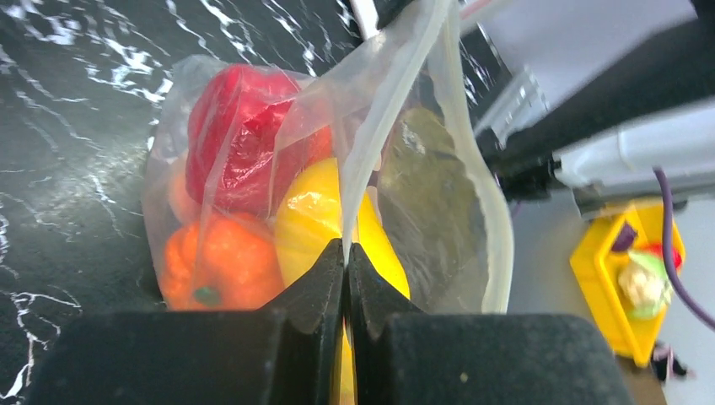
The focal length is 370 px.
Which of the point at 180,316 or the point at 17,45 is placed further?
the point at 17,45

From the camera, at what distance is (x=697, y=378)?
70.45 inches

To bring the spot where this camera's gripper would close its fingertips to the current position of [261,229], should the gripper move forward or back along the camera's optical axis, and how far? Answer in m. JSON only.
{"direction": "forward", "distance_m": 0.035}

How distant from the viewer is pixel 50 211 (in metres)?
0.272

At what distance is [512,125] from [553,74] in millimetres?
131

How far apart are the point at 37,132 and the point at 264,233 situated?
0.225m

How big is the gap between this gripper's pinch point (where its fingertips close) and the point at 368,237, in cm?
2.9

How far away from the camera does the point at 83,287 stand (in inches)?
10.96

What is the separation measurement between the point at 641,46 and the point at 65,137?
35.8 cm

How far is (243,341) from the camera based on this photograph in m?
0.032

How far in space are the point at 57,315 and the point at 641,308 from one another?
0.931 m

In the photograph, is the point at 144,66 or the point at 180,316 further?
the point at 144,66

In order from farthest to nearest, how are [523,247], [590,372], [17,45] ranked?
[523,247], [17,45], [590,372]

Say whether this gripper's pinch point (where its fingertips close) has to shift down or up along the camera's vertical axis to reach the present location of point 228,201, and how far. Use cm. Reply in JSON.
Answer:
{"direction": "up", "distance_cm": 2.0}

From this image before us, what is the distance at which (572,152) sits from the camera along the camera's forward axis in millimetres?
395

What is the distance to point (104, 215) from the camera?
0.291 meters

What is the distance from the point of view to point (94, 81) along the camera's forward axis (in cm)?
29.7

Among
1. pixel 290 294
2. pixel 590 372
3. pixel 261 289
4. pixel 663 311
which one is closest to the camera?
pixel 590 372

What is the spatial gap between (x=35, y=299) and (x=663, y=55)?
0.371 metres

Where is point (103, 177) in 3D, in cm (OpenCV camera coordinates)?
(-20.1, -2.3, 29.3)

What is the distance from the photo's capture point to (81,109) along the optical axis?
11.42 inches

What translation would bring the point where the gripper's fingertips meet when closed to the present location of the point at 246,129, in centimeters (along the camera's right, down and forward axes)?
(-4.9, -5.5, 3.0)

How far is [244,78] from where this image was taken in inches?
7.12

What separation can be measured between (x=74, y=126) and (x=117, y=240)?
0.096m

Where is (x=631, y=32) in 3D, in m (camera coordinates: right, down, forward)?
(0.423, -0.262, 0.543)

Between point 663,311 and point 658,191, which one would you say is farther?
point 663,311

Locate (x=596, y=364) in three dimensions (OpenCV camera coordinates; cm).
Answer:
(2.1, 1.4, 3.1)
